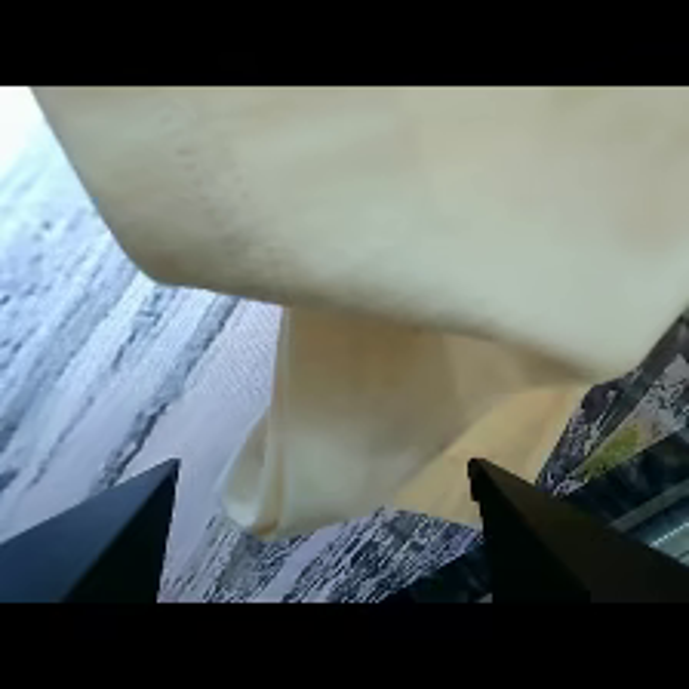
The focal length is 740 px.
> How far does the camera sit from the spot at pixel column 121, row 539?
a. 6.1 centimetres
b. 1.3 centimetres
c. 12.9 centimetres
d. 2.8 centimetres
c
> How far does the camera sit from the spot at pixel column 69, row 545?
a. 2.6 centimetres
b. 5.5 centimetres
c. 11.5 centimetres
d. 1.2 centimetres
c
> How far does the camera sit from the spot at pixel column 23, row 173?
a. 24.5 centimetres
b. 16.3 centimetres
b
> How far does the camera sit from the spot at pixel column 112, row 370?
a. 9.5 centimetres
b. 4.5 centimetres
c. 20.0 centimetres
c
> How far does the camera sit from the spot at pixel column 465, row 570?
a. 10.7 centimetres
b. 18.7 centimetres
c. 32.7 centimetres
c
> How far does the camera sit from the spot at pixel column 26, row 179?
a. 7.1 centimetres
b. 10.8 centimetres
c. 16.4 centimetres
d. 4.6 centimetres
c
